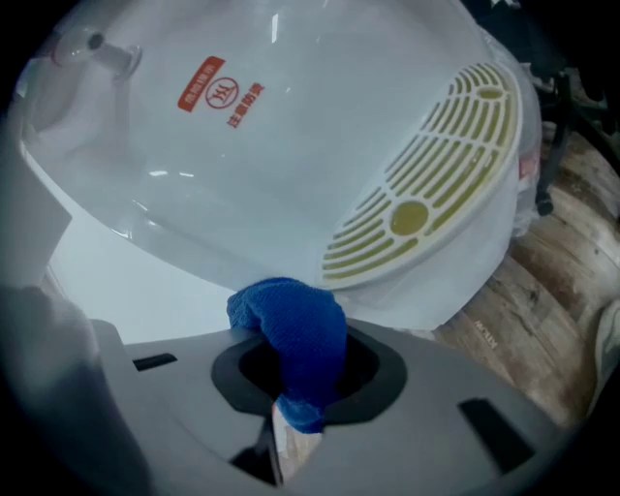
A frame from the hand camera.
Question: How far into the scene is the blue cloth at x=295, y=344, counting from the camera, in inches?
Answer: 2.5 in

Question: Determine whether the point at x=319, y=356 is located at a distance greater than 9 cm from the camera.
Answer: No

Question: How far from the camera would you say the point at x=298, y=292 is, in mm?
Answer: 73 mm

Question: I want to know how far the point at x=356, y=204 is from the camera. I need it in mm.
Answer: 97 mm

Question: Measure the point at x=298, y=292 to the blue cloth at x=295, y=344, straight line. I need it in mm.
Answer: 26 mm

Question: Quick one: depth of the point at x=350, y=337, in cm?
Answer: 7.2 cm

